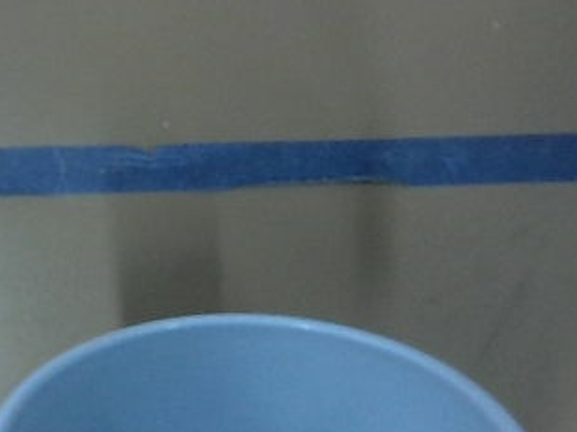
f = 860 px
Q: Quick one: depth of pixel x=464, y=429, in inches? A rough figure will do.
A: 7in
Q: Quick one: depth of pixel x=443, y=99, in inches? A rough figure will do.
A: 7in
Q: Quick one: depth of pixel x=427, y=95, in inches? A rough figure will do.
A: 7in
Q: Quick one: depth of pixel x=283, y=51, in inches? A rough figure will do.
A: 7in
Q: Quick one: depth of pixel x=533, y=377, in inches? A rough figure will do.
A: 7in
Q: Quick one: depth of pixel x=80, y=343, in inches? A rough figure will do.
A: 7in
